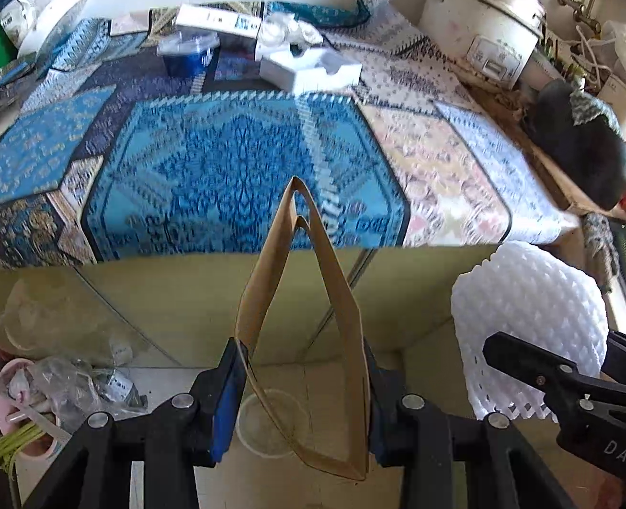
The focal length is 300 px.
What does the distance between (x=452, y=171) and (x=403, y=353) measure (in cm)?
73.6

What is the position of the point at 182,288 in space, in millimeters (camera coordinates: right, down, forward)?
(-161, 41, 340)

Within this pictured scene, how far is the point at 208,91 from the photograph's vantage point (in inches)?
11.07

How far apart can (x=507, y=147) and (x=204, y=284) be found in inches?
18.10

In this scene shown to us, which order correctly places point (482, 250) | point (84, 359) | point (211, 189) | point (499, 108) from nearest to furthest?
point (211, 189)
point (482, 250)
point (499, 108)
point (84, 359)

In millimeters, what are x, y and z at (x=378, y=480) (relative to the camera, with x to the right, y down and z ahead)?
(218, 708, 715)

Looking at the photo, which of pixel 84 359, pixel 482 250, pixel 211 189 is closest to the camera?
pixel 211 189

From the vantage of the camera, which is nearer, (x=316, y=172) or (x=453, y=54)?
(x=316, y=172)

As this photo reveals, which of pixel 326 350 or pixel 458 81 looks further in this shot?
pixel 326 350

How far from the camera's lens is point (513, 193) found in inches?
10.95

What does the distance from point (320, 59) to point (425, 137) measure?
0.185 metres

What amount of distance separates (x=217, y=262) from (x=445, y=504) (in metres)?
0.296

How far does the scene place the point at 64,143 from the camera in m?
0.212

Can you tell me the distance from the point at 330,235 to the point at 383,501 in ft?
3.077

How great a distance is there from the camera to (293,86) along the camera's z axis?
0.294 m

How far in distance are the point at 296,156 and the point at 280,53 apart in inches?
7.83

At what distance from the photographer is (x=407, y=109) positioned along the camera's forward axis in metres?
0.326

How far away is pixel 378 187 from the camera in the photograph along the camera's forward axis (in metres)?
0.231

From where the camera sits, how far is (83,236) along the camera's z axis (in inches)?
7.42

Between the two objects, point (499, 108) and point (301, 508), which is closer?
point (499, 108)

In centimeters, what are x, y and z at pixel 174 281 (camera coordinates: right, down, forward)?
(-16.3, 3.0, 32.1)

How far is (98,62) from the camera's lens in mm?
338

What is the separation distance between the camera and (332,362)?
85.6 cm
